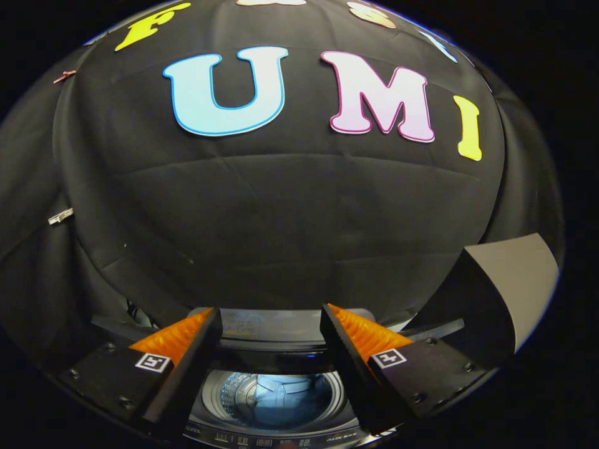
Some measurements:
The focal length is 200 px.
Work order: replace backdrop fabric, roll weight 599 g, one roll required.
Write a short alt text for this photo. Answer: A fisheye view from a gripper with orange fingertips facing a black cloth decorated with bright letters.
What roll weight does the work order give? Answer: 599 g
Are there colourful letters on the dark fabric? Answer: Yes, several colourful letters are attached to the dark fabric.
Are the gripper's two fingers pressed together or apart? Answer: The two fingers are apart, with a gap between them.
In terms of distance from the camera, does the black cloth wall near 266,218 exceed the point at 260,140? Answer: yes
